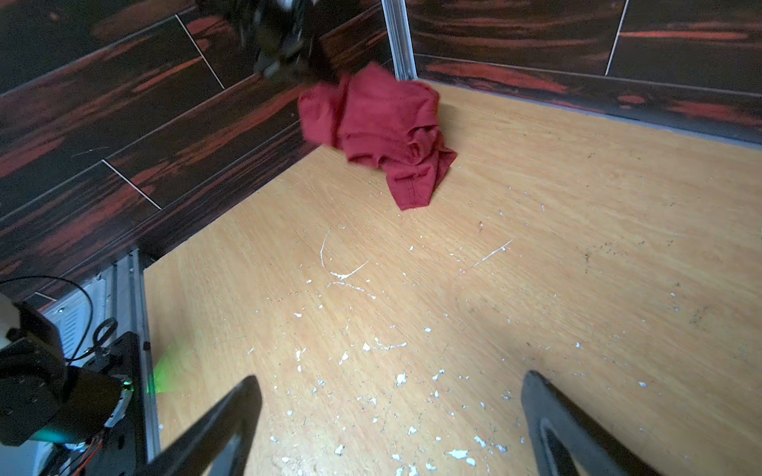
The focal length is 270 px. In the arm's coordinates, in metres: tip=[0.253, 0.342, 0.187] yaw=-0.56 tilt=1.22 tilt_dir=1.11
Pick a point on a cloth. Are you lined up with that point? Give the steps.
Cloth: at (371, 116)
Where the gripper would land if lowered vertically: (438, 447)
Offset right in the image ≈ -0.039 m
Offset up in the image ≈ 0.369 m
Image right, in the arm's axes = (cos(yaw), sin(yaw)) = (cos(-0.56), sin(-0.56)) = (0.847, -0.531)
Image up, in the arm's axes = (-sin(yaw), cos(yaw)) = (0.531, 0.847)
Move = offset right * image right + offset up * image up = -0.039 * (0.847, -0.531) + 0.369 * (0.531, 0.847) = (0.163, 0.333) m
Target = tip + move = (0.253, 0.342) + (0.163, 0.333) = (0.416, 0.675) m
Distance to move = sqrt(0.163^2 + 0.333^2) = 0.371 m
Lined up (within 0.02 m)? 0.371 >= 0.02, so no
